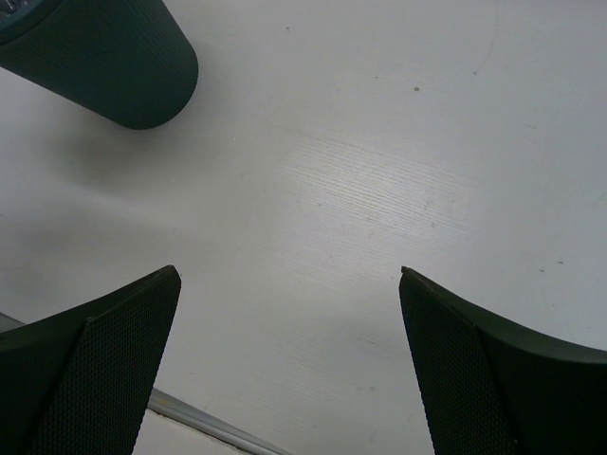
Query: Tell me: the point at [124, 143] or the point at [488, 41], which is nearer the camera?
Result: The point at [488, 41]
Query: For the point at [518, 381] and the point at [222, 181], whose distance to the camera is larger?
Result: The point at [222, 181]
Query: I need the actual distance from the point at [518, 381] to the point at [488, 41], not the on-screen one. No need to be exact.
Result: Approximately 526 millimetres
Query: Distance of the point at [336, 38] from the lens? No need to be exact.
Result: Approximately 513 millimetres
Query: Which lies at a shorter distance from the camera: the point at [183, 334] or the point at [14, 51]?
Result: The point at [14, 51]
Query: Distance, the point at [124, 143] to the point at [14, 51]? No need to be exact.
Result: Approximately 234 millimetres
